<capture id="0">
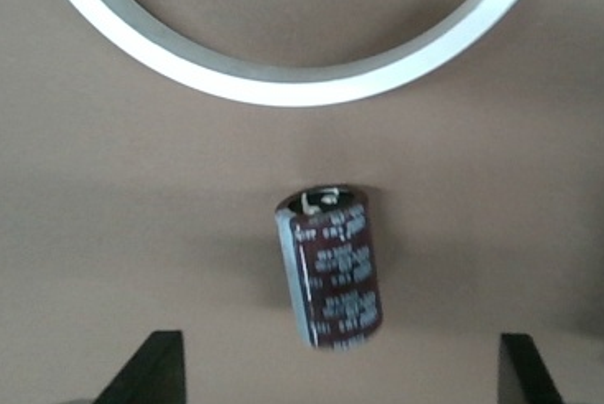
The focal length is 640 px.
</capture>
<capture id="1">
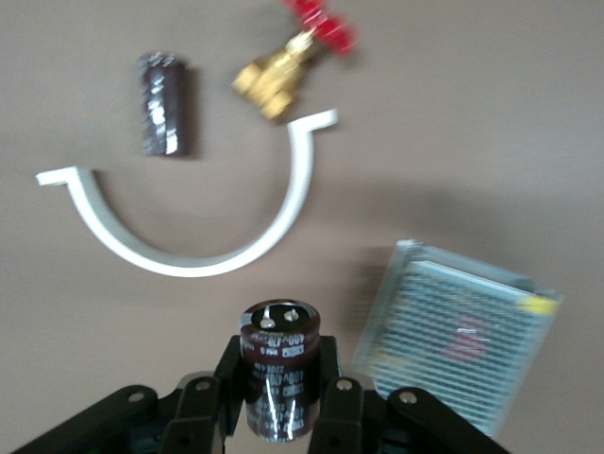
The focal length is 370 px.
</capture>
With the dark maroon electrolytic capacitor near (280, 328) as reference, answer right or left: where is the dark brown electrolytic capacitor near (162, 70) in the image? left
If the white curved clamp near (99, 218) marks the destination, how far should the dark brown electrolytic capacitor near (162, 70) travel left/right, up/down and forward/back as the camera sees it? left: 5.1 cm; down: 9.2 cm; forward: 1.9 cm
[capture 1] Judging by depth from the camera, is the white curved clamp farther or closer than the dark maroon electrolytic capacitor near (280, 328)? farther
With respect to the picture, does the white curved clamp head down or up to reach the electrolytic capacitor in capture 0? down
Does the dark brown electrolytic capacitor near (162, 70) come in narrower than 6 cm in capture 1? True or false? true
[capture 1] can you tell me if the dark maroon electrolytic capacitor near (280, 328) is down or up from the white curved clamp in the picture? down
